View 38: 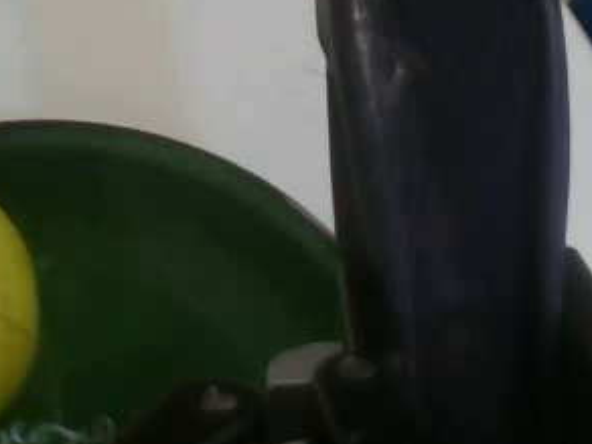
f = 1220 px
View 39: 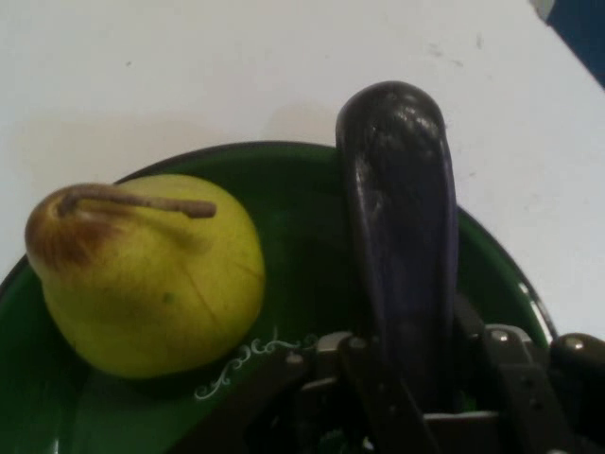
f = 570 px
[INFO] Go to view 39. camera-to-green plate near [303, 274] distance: 25 cm
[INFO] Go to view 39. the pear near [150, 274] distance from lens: 18 cm
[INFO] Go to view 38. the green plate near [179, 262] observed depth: 36 cm
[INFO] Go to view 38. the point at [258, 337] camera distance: 35 cm
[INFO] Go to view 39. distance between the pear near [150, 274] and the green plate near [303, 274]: 9 cm
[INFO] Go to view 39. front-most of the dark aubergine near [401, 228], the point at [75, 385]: The dark aubergine near [401, 228]
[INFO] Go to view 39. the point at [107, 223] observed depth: 17 cm
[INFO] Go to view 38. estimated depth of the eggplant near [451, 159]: 16 cm
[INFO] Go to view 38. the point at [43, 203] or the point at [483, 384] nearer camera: The point at [483, 384]
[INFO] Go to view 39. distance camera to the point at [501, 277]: 23 cm
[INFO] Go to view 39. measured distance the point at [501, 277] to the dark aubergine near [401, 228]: 8 cm
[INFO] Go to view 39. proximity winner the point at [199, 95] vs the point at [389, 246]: The point at [389, 246]
